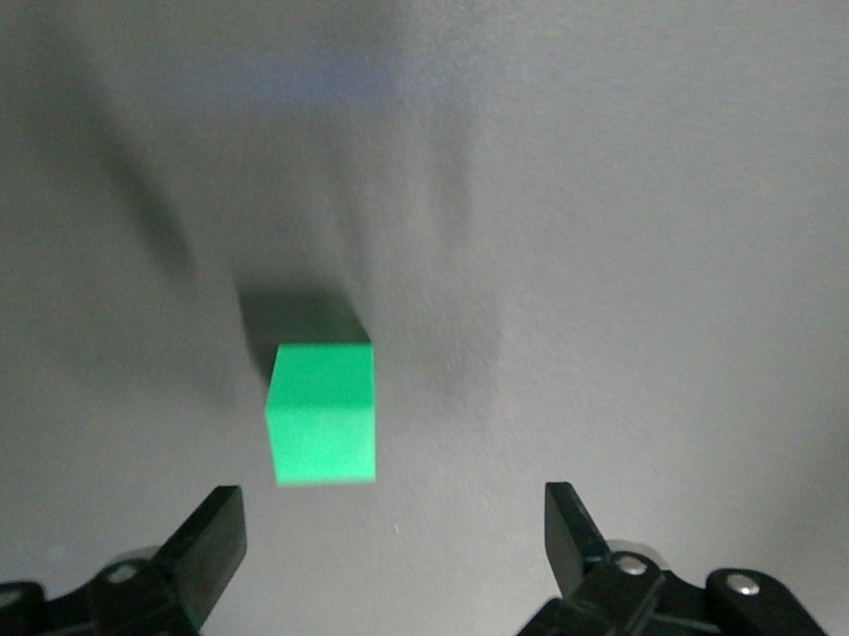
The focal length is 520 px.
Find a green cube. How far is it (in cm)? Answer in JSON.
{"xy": [320, 407], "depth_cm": 16.6}
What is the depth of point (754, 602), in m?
0.091
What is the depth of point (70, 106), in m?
0.141
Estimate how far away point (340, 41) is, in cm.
13.9
